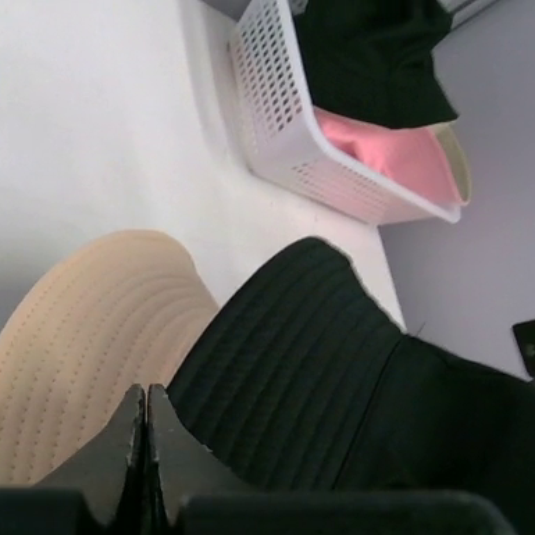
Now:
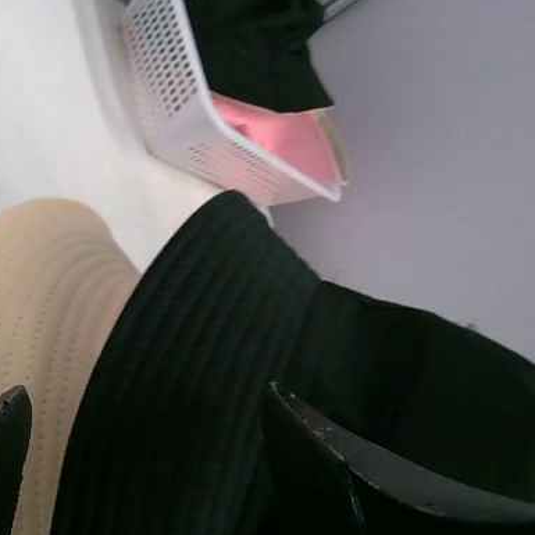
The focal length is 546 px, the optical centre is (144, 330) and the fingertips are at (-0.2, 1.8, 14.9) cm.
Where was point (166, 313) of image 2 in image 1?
[228, 366]
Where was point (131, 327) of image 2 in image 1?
[192, 377]
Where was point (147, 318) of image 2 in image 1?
[209, 370]
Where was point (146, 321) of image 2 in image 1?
[207, 373]
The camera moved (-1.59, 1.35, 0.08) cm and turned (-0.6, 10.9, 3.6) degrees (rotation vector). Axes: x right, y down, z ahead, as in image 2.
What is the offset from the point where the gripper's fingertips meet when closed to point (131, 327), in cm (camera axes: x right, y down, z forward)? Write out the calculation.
Match in image 1: (192, 377)
Lens distortion: small
Corrected for the turn = (192, 377) rotated by (0.6, -10.9, -3.6) degrees = (91, 371)
Disparity in y = 371 − 327 = 44 px
Pixels from centre = 371 − 330 = 41 px
Depth = (focal length × move down − pixels from centre × move ahead) / disparity = (546 × 1.35 − 41 × 0.08) / 44 = (737.1 − 3.28) / 44 = 733.82 / 44 = 16.7 cm
Right of the camera = (x − centre x) × depth / focal length = (131 − 144) × 16.7 / 546 = -0.4 cm
Down from the camera = (y − centre y) × depth / focal length = (327 − 330) × 16.7 / 546 = -0.1 cm
From the fingertips = (right, down, depth) − fingertips = (-0.4, -0.1, 16.7) − (-0.2, 1.8, 14.9) = (-0.2, -1.9, 1.8) cm
If I closed now, would that point be between the fingertips? no
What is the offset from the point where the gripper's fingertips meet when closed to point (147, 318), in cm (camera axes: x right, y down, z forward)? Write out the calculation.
Match in image 1: (209, 370)
Lens distortion: small
Corrected for the turn = (209, 370) rotated by (0.6, -10.9, -3.6) degrees = (107, 363)
Disparity in y = 363 − 318 = 45 px
Pixels from centre = 363 − 330 = 33 px
Depth = (focal length × move down − pixels from centre × move ahead) / disparity = (546 × 1.35 − 33 × 0.08) / 45 = (737.1 − 2.64) / 45 = 734.46 / 45 = 16.3 cm
Right of the camera = (x − centre x) × depth / focal length = (147 − 144) × 16.3 / 546 = 0.1 cm
Down from the camera = (y − centre y) × depth / focal length = (318 − 330) × 16.3 / 546 = -0.4 cm
From the fingertips = (right, down, depth) − fingertips = (0.1, -0.4, 16.3) − (-0.2, 1.8, 14.9) = (0.3, -2.2, 1.4) cm
If I closed now, would that point be between the fingertips? no
